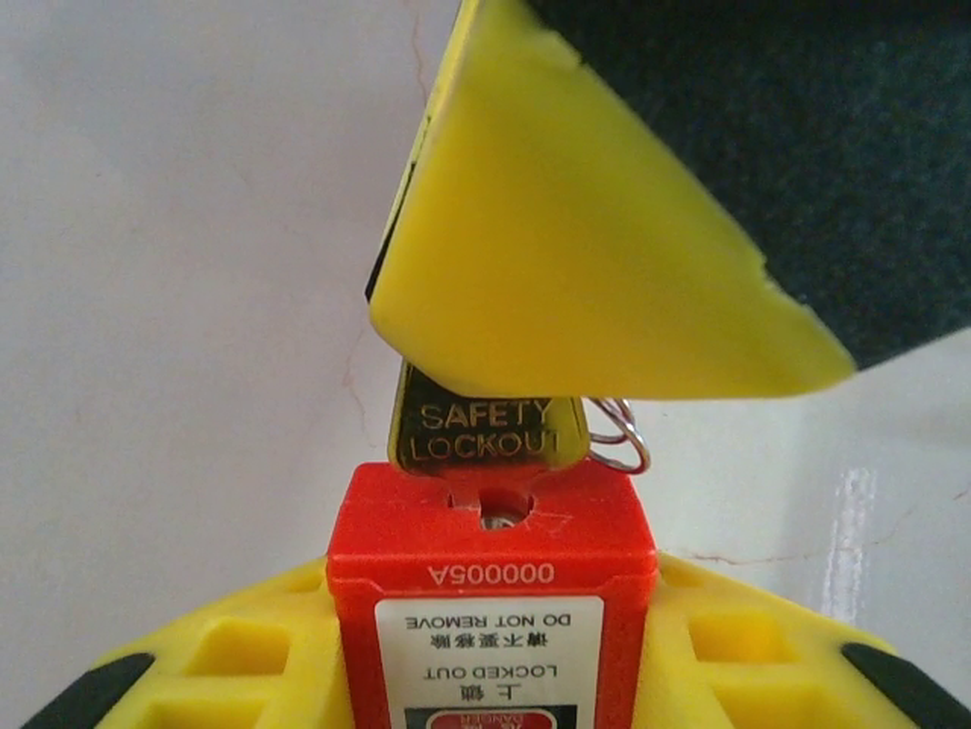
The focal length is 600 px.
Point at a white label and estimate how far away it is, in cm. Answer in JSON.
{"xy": [471, 661], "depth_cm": 7.1}
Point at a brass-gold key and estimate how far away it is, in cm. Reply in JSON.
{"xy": [446, 433], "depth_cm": 7.9}
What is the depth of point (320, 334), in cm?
24.2
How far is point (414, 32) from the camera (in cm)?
30.3
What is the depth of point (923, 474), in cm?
20.1
